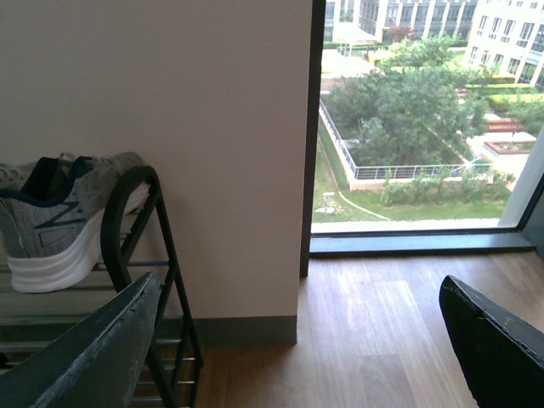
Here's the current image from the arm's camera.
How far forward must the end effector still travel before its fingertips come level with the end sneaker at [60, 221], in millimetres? Roughly 218 millimetres.
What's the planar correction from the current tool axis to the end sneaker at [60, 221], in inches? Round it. To line the gripper up with the end sneaker at [60, 221] in its own frame, it should move 9 inches left and 5 inches down.
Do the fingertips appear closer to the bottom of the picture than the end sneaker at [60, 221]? Yes.
